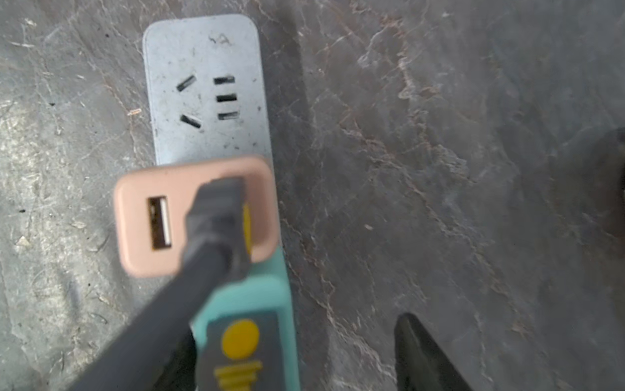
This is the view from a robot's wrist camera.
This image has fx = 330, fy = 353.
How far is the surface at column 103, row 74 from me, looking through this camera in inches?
5.5
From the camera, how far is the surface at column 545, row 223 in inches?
7.2
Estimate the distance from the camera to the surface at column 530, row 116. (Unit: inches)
6.9
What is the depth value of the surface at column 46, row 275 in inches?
5.7
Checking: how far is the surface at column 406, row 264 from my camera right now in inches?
6.8
